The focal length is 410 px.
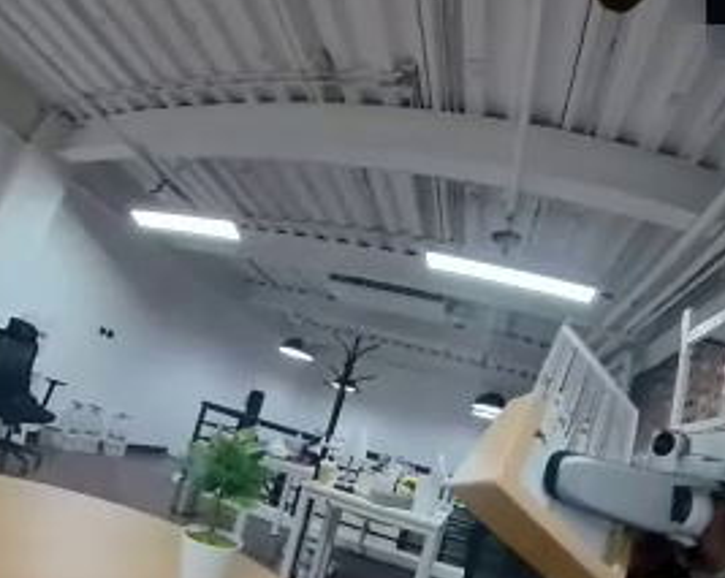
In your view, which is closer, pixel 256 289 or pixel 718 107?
pixel 718 107

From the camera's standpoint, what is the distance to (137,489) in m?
3.337

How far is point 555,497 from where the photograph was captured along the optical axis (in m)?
0.171

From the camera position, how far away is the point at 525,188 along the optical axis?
7.523ft

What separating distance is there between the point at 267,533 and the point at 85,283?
10.727 ft

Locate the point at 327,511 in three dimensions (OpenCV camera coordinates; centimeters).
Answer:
(-27.2, 148.7, 250.1)

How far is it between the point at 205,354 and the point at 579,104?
5.084 meters

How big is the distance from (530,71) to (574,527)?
1.816 metres

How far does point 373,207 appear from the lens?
375.6 centimetres

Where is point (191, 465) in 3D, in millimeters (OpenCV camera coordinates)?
(-308, 295, 654)

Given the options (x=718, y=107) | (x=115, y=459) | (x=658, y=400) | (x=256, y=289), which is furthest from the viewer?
(x=256, y=289)

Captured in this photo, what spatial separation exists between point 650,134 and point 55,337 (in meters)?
5.273

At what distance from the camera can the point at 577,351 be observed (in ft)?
0.822

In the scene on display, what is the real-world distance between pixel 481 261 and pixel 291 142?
147.4 centimetres

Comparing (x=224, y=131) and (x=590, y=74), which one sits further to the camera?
(x=224, y=131)

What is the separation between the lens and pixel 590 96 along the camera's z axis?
6.451 ft

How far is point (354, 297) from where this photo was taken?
4.891 m

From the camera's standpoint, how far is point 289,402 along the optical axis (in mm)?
4898

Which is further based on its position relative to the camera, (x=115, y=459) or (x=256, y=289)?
(x=256, y=289)

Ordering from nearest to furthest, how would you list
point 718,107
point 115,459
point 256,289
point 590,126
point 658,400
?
point 718,107 < point 590,126 < point 658,400 < point 115,459 < point 256,289

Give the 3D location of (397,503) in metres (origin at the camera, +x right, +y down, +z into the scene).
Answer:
(0.179, 1.187, 2.059)

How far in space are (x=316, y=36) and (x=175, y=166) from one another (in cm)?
233.9

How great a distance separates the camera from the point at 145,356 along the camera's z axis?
4.986 metres
